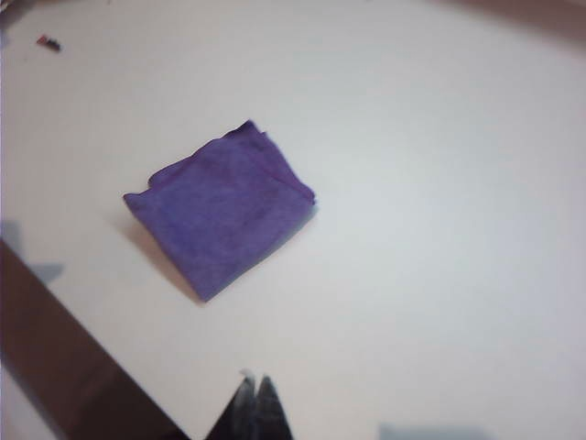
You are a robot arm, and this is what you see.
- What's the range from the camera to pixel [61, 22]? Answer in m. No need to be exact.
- I'd estimate 0.66 m.
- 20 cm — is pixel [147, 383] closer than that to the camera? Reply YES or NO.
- NO
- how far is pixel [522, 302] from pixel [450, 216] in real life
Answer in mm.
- Close to 101 mm.
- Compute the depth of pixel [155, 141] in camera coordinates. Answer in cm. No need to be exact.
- The camera is 52 cm from pixel [155, 141].
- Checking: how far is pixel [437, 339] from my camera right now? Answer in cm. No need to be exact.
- It's about 36 cm away.
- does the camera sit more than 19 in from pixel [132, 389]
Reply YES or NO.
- NO
